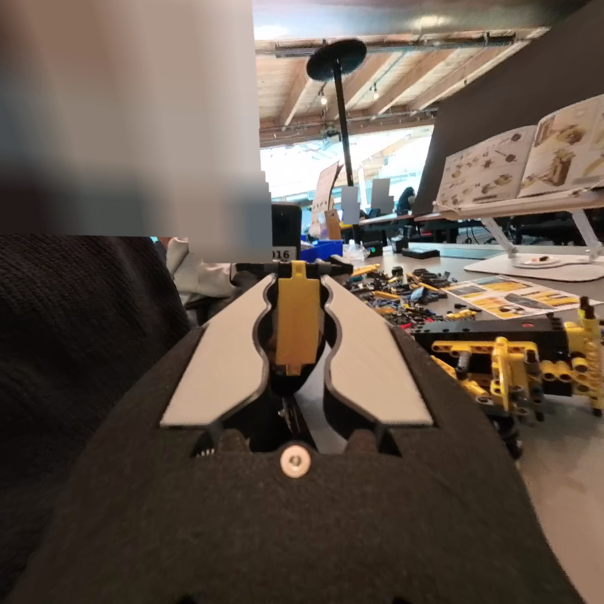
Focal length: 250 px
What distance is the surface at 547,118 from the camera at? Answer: About 41.1 cm.
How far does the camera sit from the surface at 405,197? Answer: About 456.4 cm.
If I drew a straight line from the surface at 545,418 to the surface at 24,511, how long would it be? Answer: About 35.3 cm.
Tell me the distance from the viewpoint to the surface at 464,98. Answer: About 57.8 cm.
